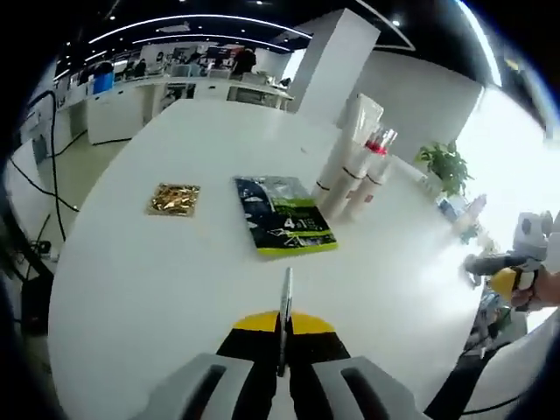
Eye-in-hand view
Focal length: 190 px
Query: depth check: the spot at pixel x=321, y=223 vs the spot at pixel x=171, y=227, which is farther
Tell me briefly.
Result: The farther one is the spot at pixel x=321, y=223.
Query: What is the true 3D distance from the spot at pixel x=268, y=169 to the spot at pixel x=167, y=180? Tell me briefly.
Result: About 17.7 cm.
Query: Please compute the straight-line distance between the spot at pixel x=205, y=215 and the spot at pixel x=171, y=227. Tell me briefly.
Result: They're about 4.4 cm apart.
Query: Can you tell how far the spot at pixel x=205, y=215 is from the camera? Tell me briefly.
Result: Close to 20.5 cm.
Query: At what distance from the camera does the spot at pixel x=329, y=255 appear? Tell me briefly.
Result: Approximately 22.9 cm.
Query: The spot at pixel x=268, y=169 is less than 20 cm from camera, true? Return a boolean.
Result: false
